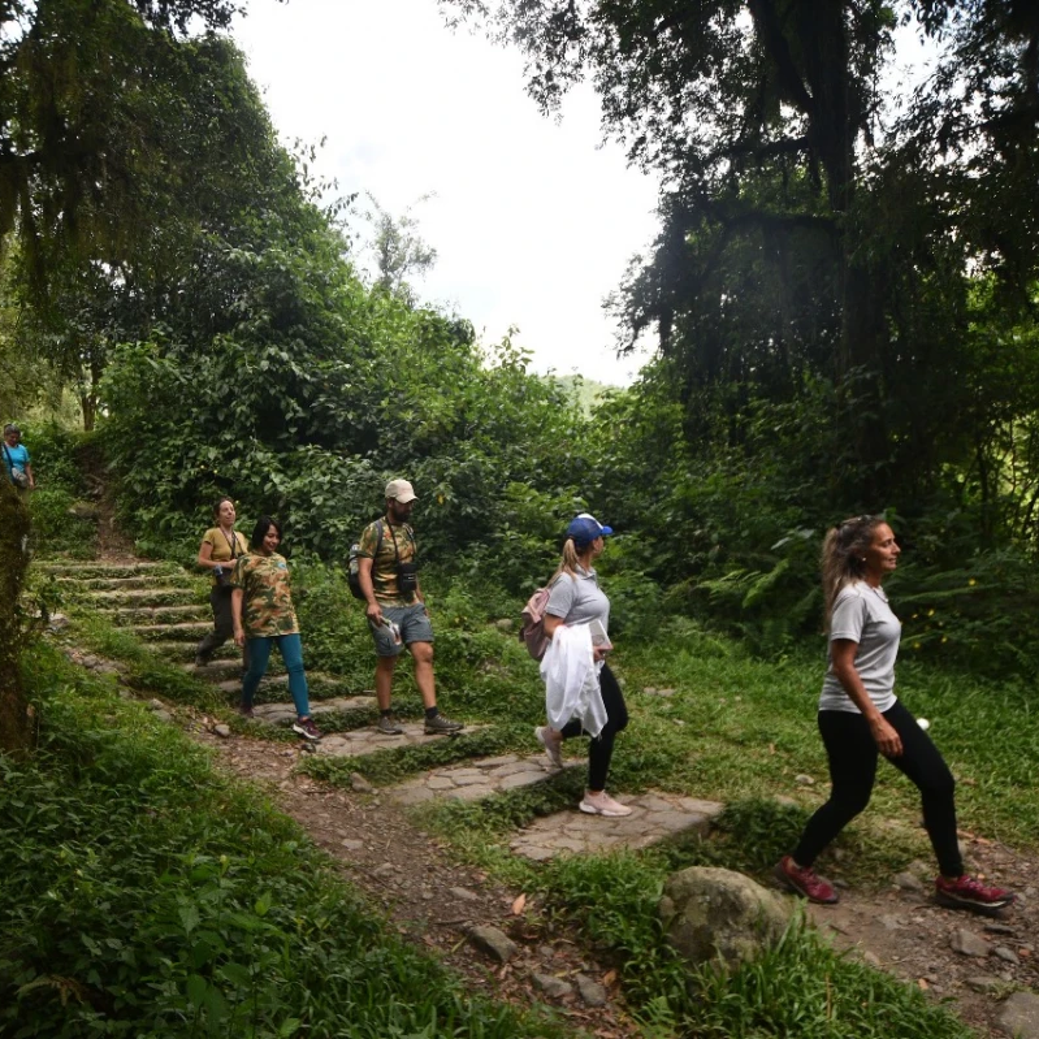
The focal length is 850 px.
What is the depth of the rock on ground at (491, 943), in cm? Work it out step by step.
Edges: (468, 925), (512, 960)
Real size ≈ 25.9 cm
Apparent size = sqrt((512 - 468)^2 + (960 - 925)^2) = 56 px
Depth = focal length * real size / apparent size = 850 * 25.9 / 56 = 393.1 cm
